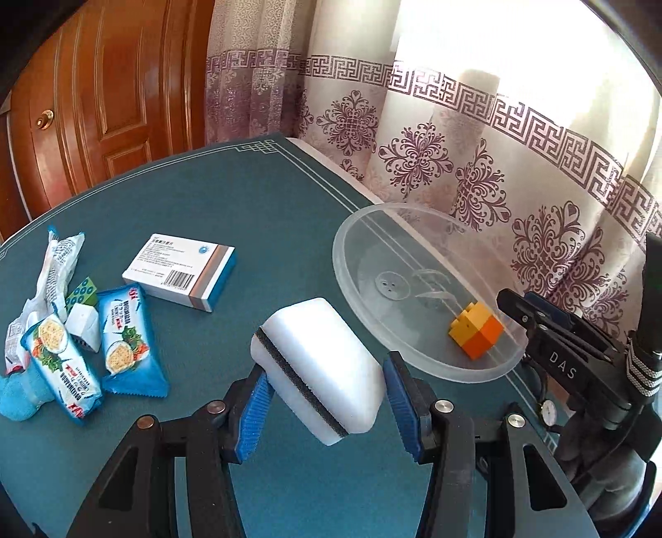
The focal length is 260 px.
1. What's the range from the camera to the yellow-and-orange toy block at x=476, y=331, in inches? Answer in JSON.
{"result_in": 7.8}
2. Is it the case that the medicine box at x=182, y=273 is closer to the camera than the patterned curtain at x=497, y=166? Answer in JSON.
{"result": true}
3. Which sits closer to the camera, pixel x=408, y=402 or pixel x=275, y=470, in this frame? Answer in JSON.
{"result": "pixel x=408, y=402"}
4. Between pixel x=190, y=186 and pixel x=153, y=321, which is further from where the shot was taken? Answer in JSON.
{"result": "pixel x=190, y=186"}
